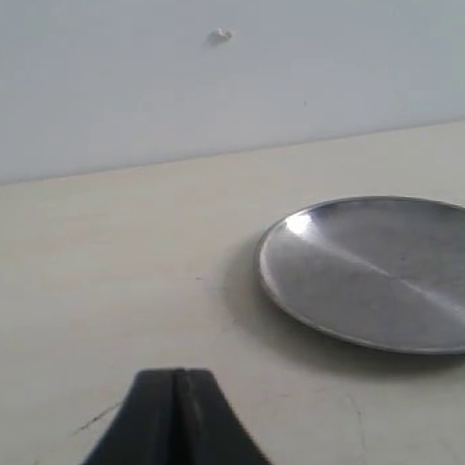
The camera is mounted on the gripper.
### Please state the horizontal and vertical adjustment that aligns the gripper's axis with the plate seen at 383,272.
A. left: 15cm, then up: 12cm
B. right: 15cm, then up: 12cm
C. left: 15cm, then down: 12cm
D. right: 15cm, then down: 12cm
D.

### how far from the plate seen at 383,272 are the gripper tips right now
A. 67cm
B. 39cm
B.

